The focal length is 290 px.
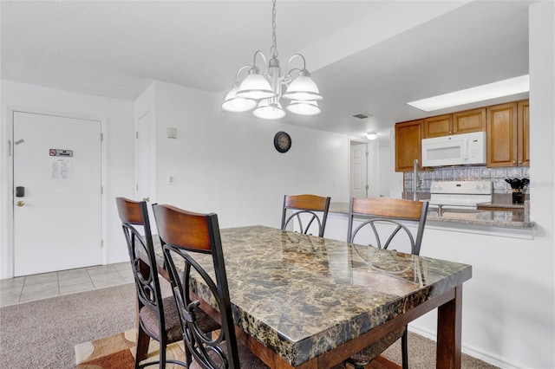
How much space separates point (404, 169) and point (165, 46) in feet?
11.9

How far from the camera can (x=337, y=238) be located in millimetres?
2531

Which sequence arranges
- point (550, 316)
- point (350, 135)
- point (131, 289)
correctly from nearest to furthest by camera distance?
point (550, 316) < point (131, 289) < point (350, 135)

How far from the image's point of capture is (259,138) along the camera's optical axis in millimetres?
4207

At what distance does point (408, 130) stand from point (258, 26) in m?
3.11

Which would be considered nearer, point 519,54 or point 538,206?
point 538,206

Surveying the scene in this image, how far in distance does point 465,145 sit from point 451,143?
16 cm

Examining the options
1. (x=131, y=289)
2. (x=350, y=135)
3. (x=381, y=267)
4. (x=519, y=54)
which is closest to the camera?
(x=381, y=267)

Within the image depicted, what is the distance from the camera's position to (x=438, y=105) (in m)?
3.83

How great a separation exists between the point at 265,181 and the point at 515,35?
10.1 ft

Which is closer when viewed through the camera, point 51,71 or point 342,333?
point 342,333

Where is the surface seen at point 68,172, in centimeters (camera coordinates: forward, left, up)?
(352, 255, 14)

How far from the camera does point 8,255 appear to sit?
3.20 metres

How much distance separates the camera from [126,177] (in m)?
3.90

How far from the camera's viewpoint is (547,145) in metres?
1.45

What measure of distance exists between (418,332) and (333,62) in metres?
2.04

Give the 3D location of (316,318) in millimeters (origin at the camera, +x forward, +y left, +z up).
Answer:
(647, -88, -300)

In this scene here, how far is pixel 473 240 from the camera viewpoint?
5.68 feet

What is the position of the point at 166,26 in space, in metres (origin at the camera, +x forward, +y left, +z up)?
(2.11, 0.81, 1.15)

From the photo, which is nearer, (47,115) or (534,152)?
(534,152)

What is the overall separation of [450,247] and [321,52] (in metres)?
1.71

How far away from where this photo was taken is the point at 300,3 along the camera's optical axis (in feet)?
6.03

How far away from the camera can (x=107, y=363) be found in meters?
1.69
